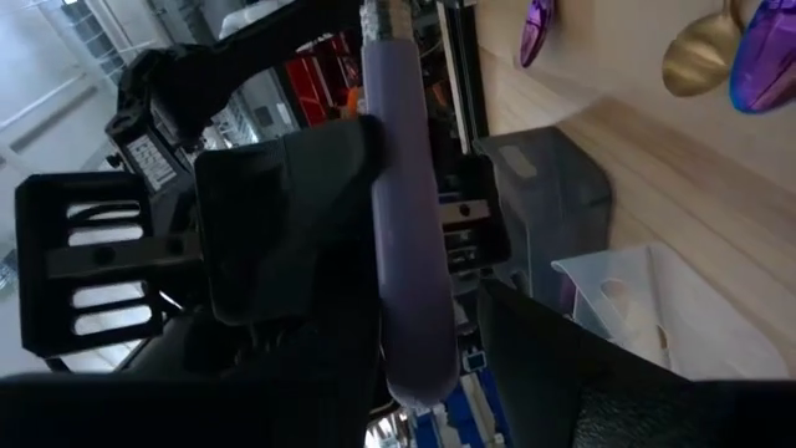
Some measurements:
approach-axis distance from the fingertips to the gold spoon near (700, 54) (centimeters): 12
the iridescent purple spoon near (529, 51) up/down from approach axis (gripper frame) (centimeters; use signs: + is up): 8
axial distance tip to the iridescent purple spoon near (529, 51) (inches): 13
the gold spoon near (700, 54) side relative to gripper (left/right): right
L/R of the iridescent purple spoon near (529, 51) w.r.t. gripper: right
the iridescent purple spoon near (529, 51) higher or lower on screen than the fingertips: higher
